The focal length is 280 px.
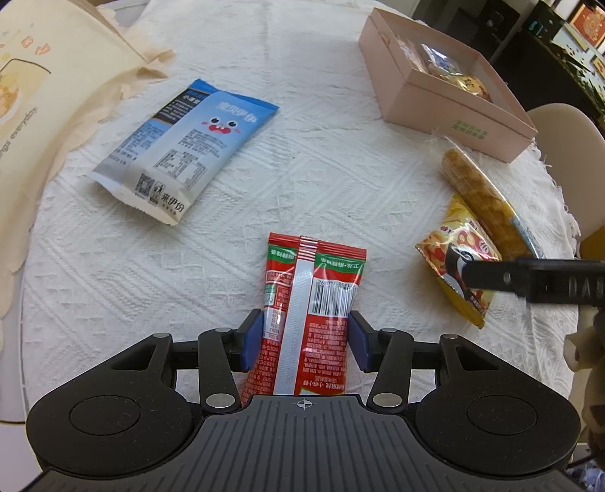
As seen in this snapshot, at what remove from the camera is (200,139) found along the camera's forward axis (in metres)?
0.19

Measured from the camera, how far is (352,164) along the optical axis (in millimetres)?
232

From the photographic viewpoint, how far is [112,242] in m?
0.17

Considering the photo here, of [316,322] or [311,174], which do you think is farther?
[311,174]

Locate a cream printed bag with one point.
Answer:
[45,95]

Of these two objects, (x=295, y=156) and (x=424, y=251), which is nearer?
(x=424, y=251)

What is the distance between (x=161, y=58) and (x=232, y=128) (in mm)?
173

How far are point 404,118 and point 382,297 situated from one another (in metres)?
0.19

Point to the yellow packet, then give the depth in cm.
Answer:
(453,257), 18.1 cm

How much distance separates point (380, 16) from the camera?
0.26 meters

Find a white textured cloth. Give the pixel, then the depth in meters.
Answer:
(321, 170), 0.222 meters

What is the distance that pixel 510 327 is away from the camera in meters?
0.20

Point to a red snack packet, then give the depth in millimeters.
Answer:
(313, 302), 153 millimeters

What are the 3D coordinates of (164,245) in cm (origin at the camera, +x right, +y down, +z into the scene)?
(-9.3, -0.3, 17.3)

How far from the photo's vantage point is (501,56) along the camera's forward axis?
1461mm

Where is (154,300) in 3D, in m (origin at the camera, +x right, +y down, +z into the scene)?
(-0.094, 0.031, 0.159)

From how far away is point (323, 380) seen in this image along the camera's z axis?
13.6 cm

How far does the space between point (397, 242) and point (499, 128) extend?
211 millimetres

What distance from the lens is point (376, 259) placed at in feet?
0.66

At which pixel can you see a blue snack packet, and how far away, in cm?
(188, 147), 18.6 cm

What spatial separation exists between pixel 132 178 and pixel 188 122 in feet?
0.22

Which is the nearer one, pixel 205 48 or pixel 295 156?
pixel 295 156
